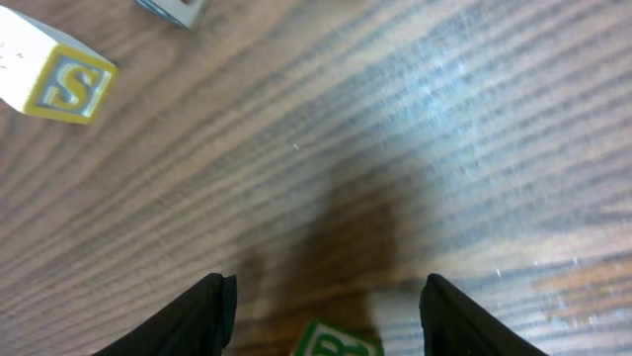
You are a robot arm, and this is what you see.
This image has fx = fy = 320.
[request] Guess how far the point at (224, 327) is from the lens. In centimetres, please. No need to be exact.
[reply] About 9 cm.
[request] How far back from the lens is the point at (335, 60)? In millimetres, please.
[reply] Depth: 123 mm.
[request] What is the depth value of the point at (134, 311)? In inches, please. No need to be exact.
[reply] It's 6 in away.
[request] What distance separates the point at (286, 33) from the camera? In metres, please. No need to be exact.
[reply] Roughly 0.13 m.
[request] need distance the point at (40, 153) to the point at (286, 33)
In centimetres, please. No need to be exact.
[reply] Just about 13 cm.
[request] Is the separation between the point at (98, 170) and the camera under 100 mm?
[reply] no
